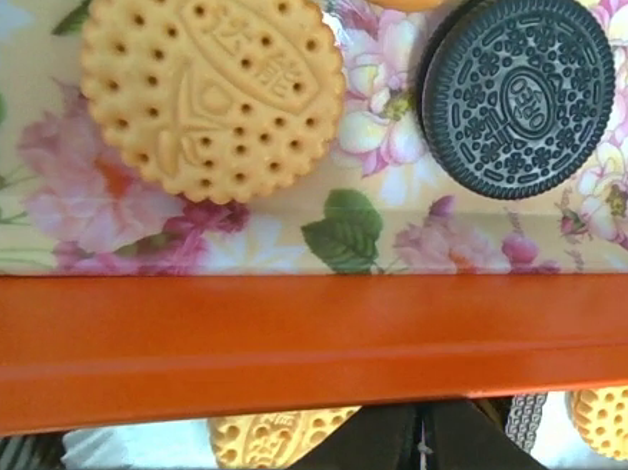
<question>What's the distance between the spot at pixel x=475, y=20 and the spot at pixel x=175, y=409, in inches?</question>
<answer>3.7 in</answer>
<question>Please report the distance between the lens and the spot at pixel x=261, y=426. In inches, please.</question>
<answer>5.7 in</answer>
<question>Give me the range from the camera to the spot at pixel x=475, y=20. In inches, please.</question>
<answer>4.9 in</answer>
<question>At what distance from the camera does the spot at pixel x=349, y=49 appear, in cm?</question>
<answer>13.6 cm</answer>
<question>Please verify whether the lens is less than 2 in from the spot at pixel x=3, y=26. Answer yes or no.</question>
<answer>no</answer>
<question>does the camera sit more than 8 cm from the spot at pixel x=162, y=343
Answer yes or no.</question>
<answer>yes</answer>
